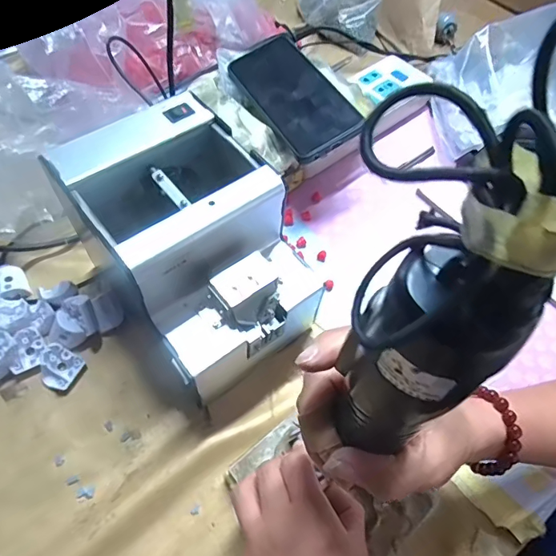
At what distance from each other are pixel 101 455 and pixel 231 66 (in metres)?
0.425

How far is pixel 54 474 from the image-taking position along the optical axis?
341 millimetres

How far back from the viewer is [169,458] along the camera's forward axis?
1.140ft

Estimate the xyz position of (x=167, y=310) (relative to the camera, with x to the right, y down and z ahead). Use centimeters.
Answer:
(-8.1, 2.4, 33.2)

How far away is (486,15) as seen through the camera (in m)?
0.881

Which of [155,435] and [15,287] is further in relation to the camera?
[15,287]

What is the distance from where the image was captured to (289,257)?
364 mm

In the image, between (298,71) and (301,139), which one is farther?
(298,71)

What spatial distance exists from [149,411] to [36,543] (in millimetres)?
114

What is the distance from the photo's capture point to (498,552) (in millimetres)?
329

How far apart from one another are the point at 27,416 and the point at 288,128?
35.0 centimetres

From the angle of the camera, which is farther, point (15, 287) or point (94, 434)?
point (15, 287)

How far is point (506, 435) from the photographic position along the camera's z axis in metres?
0.254

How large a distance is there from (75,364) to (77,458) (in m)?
0.077

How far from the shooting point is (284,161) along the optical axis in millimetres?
467

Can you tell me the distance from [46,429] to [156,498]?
0.107 m

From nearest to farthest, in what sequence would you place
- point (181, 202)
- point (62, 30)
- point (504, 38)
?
point (181, 202) → point (62, 30) → point (504, 38)

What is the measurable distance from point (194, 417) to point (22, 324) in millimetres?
169

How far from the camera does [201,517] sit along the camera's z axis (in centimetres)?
33.1

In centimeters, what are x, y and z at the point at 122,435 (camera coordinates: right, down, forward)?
(-12.3, 12.5, 35.9)

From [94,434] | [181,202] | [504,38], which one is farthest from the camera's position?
[504,38]

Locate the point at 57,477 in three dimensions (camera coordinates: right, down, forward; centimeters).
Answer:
(-16.6, 15.0, 34.0)

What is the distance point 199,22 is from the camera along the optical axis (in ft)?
1.867
